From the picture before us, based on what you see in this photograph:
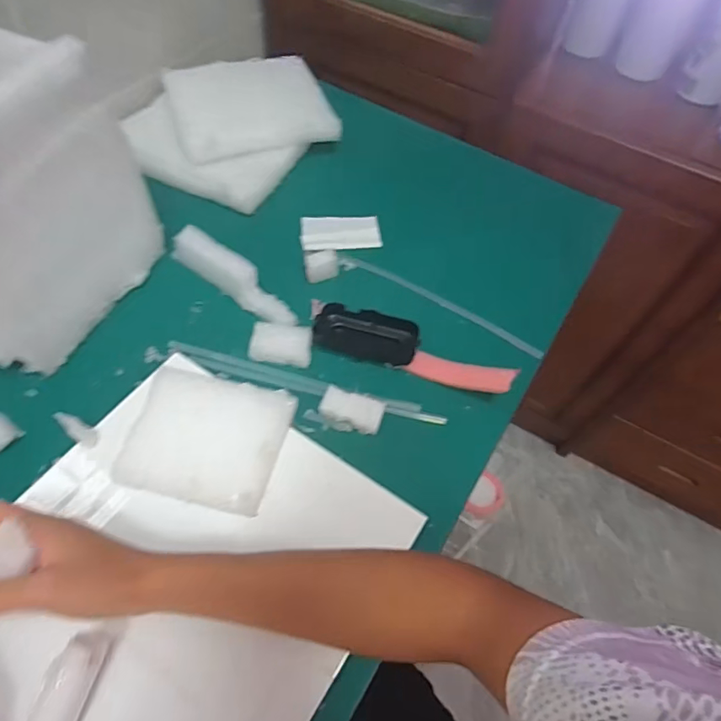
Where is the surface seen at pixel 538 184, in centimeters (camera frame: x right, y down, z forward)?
(25.5, -25.1, 71.2)

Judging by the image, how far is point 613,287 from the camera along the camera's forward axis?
865 millimetres

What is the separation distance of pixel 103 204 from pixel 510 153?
0.595 m

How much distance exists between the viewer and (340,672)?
37.1 cm

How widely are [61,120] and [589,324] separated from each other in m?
0.880

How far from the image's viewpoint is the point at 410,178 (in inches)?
28.62

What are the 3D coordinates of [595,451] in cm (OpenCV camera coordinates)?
(60.3, 23.2, 127.6)

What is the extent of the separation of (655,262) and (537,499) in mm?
690

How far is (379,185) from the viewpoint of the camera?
719mm

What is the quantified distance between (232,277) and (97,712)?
1.277 feet

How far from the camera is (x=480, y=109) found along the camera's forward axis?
0.755m

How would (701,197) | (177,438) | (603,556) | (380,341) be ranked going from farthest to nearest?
(603,556) → (701,197) → (380,341) → (177,438)

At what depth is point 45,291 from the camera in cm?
43.7

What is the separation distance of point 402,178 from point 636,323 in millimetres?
493

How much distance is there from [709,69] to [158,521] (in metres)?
0.909

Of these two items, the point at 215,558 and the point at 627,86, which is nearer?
the point at 215,558

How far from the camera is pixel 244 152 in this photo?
2.145 feet

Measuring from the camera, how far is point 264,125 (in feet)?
2.207

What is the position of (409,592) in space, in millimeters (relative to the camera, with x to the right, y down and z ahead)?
(35, 163, 349)

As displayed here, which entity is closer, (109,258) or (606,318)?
(109,258)

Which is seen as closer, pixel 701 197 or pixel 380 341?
pixel 380 341

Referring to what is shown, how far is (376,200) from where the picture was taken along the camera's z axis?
712 millimetres

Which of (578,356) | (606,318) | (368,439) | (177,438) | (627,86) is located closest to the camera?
(177,438)
